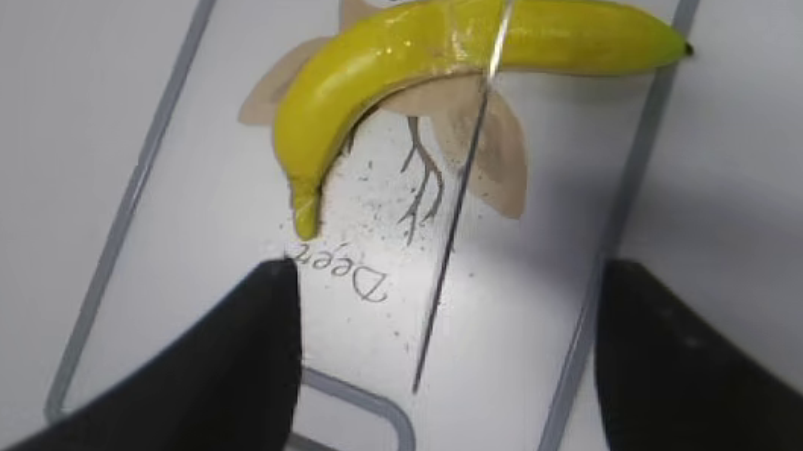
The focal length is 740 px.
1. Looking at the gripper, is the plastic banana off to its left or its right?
Left.
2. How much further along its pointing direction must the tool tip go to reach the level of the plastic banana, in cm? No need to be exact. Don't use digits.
Nineteen centimetres.
